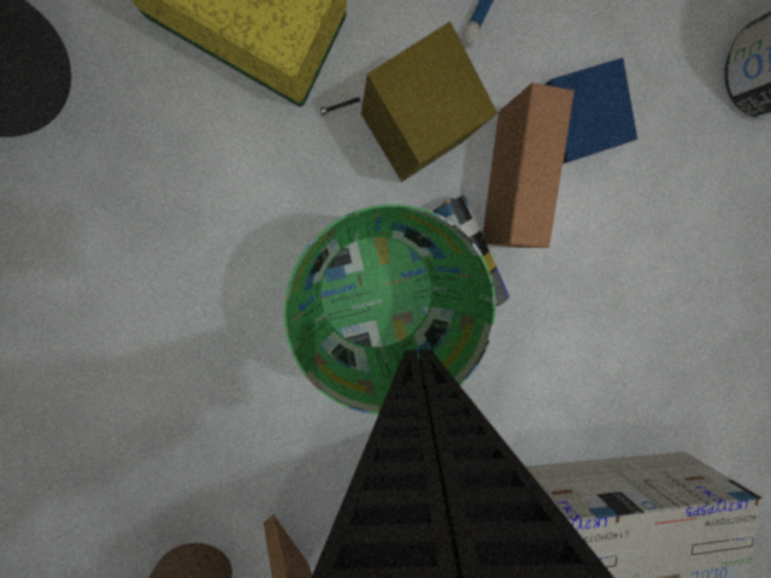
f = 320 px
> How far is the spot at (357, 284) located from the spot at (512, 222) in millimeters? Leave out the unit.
97
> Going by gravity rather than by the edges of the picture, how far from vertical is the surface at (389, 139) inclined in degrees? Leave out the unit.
0
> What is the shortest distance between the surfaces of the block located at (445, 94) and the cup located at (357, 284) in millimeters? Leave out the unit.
24
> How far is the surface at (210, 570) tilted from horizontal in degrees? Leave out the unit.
87
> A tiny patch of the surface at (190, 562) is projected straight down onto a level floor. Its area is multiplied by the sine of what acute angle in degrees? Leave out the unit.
4
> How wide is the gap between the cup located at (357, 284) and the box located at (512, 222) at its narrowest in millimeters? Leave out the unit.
30
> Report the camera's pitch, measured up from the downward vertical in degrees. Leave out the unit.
11
